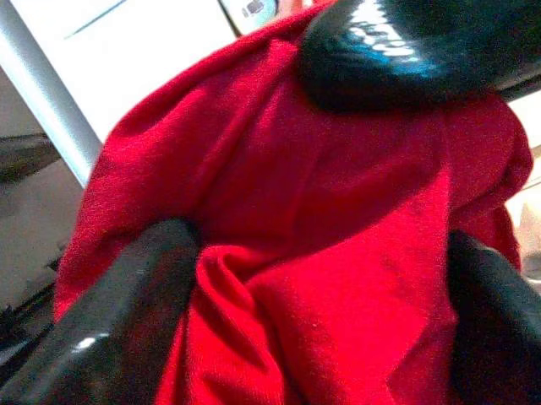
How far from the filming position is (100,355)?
53 millimetres

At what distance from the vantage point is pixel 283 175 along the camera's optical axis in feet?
0.25

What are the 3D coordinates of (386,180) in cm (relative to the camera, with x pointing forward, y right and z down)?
(7.1, 2.3, -0.5)

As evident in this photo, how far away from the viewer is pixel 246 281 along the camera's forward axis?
0.270 feet

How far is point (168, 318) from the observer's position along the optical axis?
75 millimetres

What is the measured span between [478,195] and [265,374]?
63mm

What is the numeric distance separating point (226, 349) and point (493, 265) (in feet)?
0.20

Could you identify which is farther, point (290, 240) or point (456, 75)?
point (290, 240)

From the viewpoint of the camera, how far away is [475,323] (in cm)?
7.1

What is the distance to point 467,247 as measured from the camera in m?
0.08

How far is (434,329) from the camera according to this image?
0.07 meters

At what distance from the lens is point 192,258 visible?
0.282 ft

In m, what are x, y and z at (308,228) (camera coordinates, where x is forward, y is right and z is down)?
(0.079, 0.008, 0.006)

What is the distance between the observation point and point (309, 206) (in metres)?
0.08

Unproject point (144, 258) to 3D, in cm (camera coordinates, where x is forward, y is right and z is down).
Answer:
(7.2, -2.7, 1.2)

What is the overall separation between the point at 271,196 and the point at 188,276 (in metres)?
0.03

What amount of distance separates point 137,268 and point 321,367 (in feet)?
0.14
